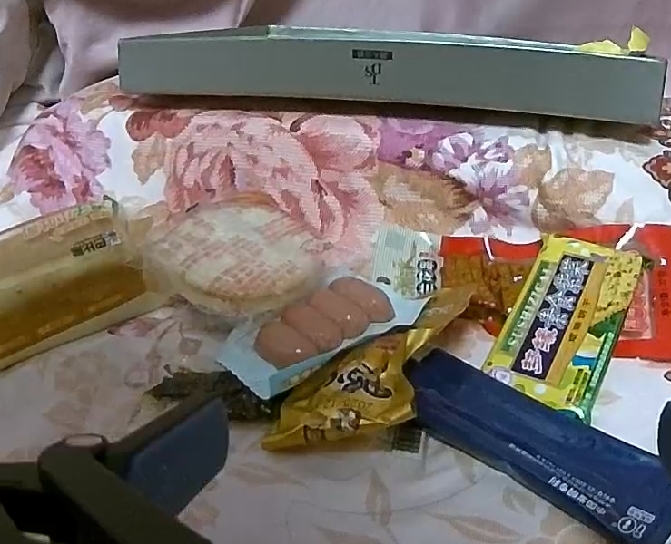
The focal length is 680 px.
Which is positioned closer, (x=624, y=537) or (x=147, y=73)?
(x=624, y=537)

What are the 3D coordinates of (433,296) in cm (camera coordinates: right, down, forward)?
(4.4, 1.1, 30.1)

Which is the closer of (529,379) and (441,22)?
(529,379)

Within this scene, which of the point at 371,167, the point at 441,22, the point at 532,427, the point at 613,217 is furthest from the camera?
the point at 441,22

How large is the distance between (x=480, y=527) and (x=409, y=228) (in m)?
0.187

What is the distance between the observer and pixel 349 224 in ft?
1.270

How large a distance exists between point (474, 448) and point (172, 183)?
270mm

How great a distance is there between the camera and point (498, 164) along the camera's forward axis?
354 mm

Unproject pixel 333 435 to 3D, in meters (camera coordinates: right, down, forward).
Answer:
(-0.002, 0.060, 0.243)

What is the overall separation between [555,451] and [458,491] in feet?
0.127

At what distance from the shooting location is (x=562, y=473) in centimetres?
22.5

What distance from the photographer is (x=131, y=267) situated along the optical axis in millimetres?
325

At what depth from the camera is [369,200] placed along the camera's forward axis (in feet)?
1.265

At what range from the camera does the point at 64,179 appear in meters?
0.446

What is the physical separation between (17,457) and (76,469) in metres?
0.202

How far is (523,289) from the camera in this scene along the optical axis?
0.305 meters

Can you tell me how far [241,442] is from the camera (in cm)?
26.5

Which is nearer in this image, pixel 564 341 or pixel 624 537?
pixel 624 537

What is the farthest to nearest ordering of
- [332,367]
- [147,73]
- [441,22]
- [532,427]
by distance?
[441,22] > [147,73] > [332,367] > [532,427]

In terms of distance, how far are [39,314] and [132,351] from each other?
0.050 metres

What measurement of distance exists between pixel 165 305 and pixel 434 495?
0.181m

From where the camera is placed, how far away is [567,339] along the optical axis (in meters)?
0.281

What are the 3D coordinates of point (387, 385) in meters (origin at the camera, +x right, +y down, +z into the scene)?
(0.019, 0.043, 0.253)
